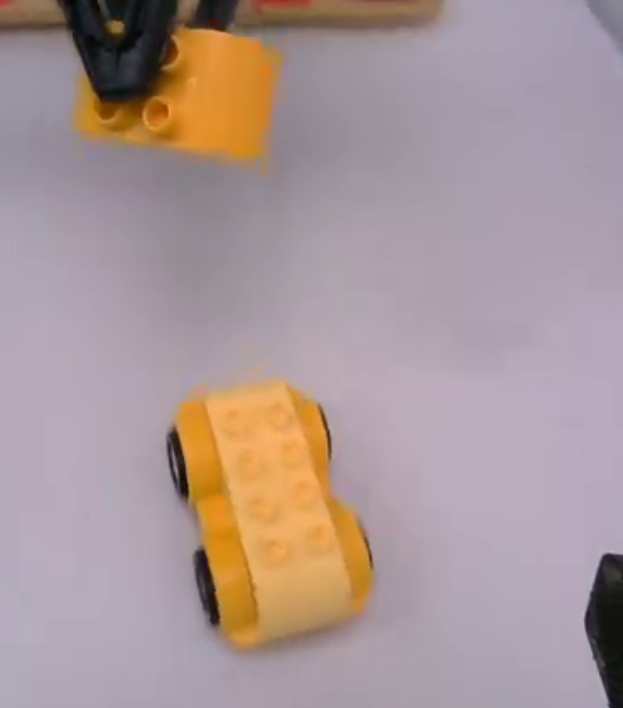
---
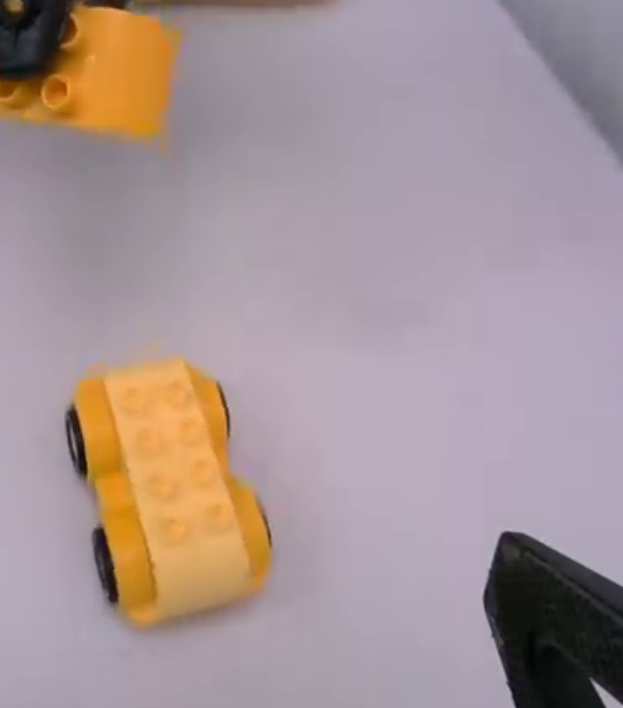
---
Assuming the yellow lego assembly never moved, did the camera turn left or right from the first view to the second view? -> Right.
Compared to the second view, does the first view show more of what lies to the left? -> Yes.
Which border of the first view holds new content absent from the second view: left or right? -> Left.
